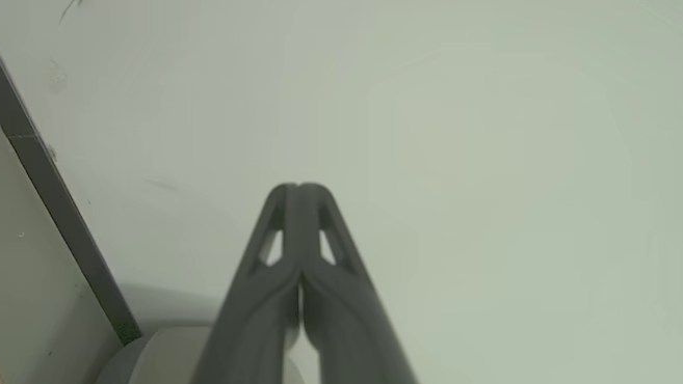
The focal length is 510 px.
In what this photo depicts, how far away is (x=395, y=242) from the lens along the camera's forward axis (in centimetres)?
71.5

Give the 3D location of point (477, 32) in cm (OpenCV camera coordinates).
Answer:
(14.3, -16.6, 52.5)

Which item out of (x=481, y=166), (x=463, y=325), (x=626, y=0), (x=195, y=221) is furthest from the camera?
(x=463, y=325)

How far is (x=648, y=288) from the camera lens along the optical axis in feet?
2.40

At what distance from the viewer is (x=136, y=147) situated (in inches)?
25.42

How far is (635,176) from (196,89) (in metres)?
0.53

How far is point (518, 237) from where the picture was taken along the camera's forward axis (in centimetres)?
69.3

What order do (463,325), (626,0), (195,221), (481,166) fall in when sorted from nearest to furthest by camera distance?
(626,0)
(481,166)
(195,221)
(463,325)

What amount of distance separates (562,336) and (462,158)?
36.0cm

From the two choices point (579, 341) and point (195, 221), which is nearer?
point (195, 221)

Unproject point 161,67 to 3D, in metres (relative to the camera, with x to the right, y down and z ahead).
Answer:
(-0.209, -0.144, 0.574)

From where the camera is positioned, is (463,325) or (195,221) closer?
(195,221)

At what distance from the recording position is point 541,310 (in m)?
0.77

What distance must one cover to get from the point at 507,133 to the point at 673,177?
0.20 meters

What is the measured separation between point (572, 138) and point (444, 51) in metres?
0.18

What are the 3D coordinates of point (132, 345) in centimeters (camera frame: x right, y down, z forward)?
(-31.8, 23.4, 79.0)

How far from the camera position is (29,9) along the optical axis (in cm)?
53.4

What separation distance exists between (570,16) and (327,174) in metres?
0.33

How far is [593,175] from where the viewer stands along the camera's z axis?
0.62m

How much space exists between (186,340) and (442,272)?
385 millimetres

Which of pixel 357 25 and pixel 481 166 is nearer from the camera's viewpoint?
pixel 357 25

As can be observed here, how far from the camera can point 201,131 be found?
2.051 ft

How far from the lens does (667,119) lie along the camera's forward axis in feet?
1.87
